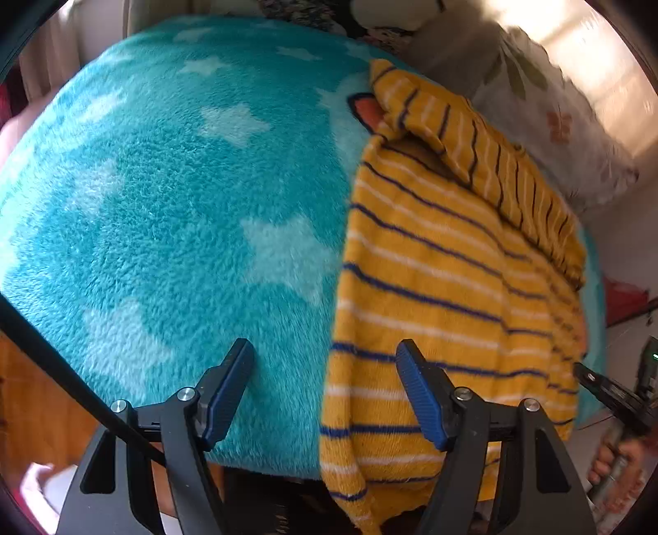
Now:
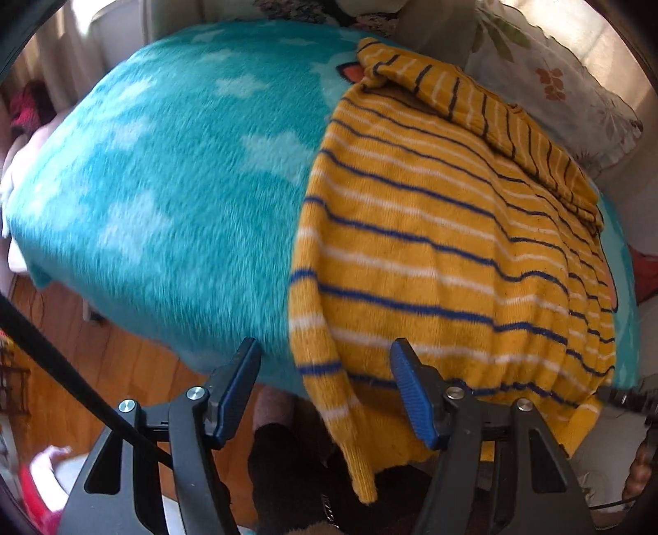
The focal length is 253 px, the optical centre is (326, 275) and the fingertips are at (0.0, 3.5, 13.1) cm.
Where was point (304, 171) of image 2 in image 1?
[324, 284]
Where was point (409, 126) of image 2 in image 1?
[430, 203]
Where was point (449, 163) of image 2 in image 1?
[468, 259]
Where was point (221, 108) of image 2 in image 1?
[209, 160]
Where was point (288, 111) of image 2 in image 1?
[297, 177]
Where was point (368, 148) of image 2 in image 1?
[392, 248]
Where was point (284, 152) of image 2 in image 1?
[297, 252]
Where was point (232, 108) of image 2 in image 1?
[224, 163]
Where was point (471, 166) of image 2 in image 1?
[487, 257]
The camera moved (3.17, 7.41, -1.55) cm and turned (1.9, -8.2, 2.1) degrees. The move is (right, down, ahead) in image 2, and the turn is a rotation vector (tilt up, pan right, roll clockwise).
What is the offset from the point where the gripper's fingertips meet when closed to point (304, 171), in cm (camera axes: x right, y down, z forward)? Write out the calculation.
In image 1: (324, 284)
Lens distortion: small
With the camera's turn undone = (324, 284) rotated by (-1.9, 8.2, -2.1) degrees = (361, 292)
Shift in y = 292 − 171 = 121 px
Pixels from centre = 292 − 275 = 17 px
Depth = (focal length × move down − pixels from centre × move ahead) / shift = (253 × 7.41 − 17 × (-1.55)) / 121 = (1874.73 − (-26.35)) / 121 = 1901.08 / 121 = 15.7 cm
Right of the camera ≈ -1.4 cm
Down from the camera ≈ -6.8 cm
Offset = (right, down, depth) − fingertips = (-1.4, -6.8, 15.7) − (0.0, 3.5, 13.1) = (-1.4, -10.3, 2.6) cm
Between the fingers? no
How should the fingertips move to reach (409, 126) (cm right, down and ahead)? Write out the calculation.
In image 1: (430, 203)
Lens distortion: too large to triangulate
Depth ≈ 18.0 cm
Right of the camera ≈ 7.1 cm
Down from the camera ≈ -12.6 cm
Offset = (right, down, depth) − fingertips = (7.1, -12.6, 18.0) − (0.0, 3.5, 13.1) = (7.1, -16.1, 4.9) cm
Between the fingers? no
